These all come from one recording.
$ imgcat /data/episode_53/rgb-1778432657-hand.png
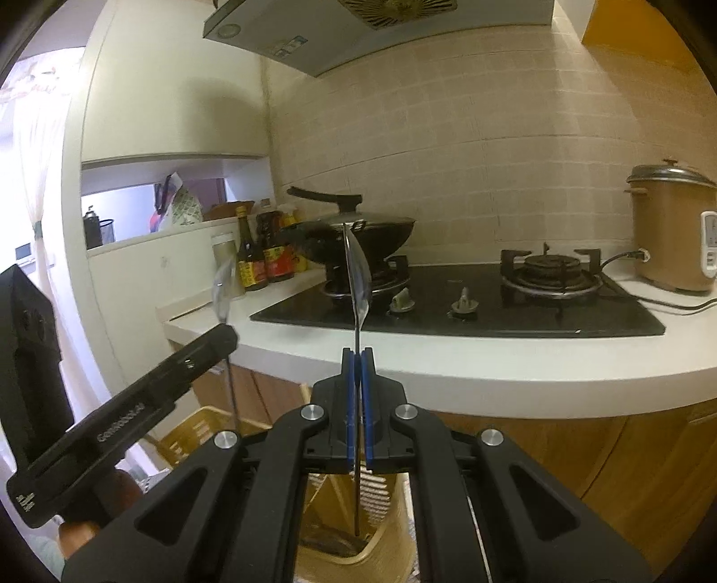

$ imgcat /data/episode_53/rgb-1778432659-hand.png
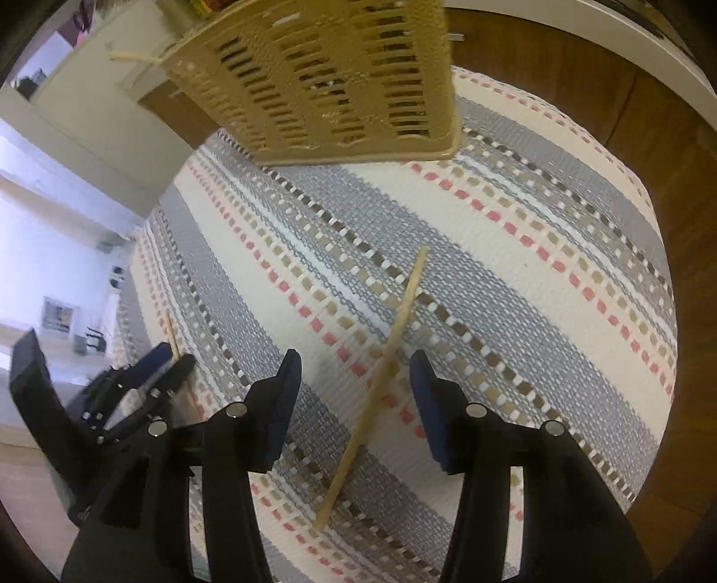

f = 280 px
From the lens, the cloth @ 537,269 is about fourteen centimetres away.
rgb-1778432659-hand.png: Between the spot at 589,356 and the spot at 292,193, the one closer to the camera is the spot at 589,356.
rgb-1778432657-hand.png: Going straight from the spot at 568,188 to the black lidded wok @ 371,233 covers fifty-nine centimetres.
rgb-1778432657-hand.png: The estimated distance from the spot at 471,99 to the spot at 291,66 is sixty-one centimetres.
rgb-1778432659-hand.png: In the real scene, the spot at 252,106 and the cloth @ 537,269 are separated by twenty-one centimetres, point to point.
